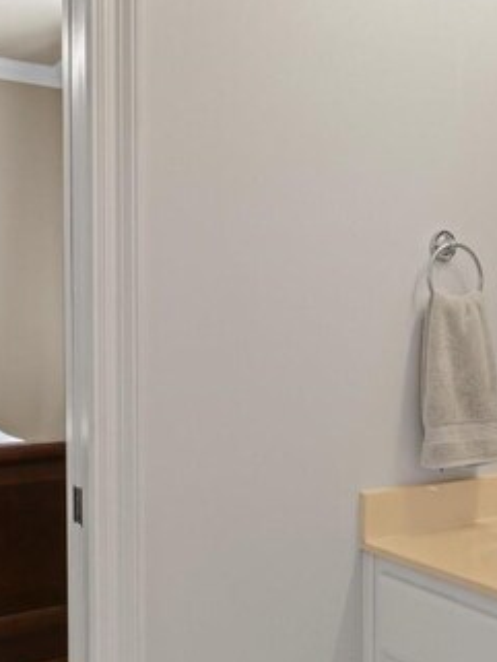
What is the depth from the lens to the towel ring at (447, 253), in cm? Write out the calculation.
Edges: (429, 244), (484, 273)
Actual size across the line of sight ≈ 13.3 cm
Apparent size = √((484 - 429)² + (273 - 244)²) = 62 px
Focal length ≈ 800 px
Depth = focal length · actual size / apparent size = 800 · 13.3 / 62 = 171.6 cm
